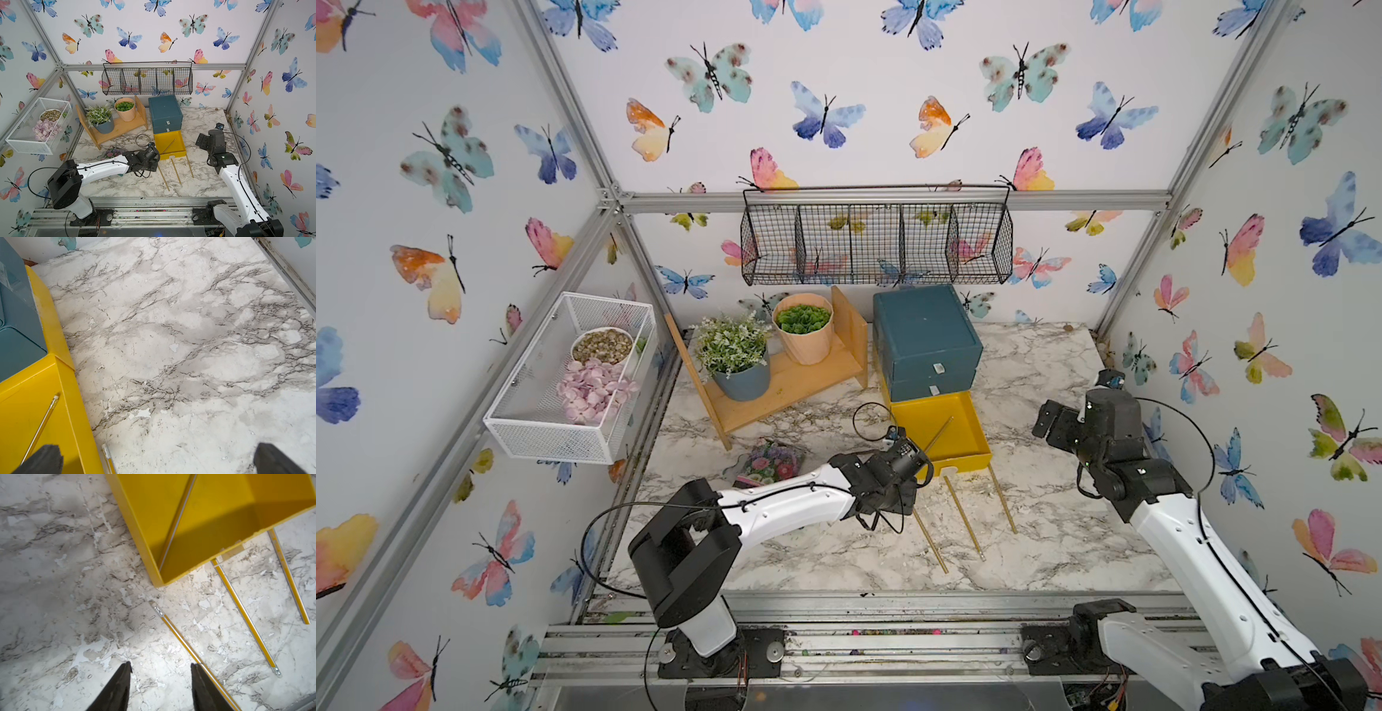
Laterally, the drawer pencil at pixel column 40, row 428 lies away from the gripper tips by 17 centimetres to the left.
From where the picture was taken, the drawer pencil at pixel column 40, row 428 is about 32 centimetres away.
